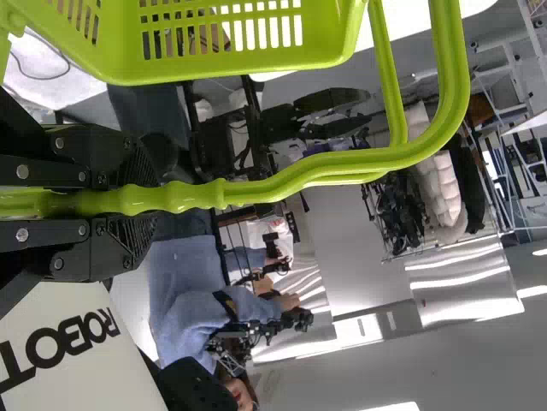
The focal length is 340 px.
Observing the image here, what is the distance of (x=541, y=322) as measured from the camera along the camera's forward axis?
12.021ft

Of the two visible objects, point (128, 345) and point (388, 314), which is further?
point (388, 314)

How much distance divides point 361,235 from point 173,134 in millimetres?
3796

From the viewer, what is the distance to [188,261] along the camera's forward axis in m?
1.090

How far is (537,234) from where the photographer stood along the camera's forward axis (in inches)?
275.09

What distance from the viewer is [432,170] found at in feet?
10.013

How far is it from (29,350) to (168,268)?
2.926 feet

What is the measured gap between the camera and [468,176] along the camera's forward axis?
305.3 cm

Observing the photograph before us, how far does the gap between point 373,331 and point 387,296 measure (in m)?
0.582

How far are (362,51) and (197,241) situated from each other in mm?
2006

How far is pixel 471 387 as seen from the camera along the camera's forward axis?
112.29 inches

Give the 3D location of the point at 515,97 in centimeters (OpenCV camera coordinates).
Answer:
(224.8, -97.2, 307.3)

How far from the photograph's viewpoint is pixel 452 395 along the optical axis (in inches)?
110.76

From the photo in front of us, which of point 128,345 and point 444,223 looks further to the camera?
point 444,223

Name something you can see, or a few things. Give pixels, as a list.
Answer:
- green handle (307, 170)
- green basket wall (332, 42)

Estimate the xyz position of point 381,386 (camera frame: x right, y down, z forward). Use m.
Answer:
(1.050, 1.779, 3.214)

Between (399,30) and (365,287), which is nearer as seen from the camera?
(399,30)

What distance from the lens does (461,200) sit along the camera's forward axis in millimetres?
3033
